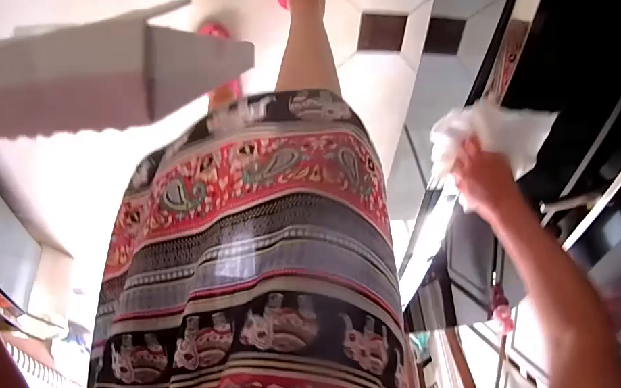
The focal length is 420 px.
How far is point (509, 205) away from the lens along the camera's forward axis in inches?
20.62

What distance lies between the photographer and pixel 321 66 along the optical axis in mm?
592

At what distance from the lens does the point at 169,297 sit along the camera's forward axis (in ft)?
1.390

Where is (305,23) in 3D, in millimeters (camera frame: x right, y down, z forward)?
(-10, -279, 642)

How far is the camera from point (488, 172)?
546mm

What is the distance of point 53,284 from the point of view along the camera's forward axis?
3.935 feet

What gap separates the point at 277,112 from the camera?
508 millimetres

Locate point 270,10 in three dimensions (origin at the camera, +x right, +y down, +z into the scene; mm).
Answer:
(-79, -354, 749)

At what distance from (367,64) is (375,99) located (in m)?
0.080

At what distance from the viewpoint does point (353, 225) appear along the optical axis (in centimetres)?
42.6

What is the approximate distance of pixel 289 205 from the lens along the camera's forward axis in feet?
1.366

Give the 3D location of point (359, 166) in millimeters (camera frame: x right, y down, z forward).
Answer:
(56, -31, 470)

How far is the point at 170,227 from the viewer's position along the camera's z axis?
1.494 ft
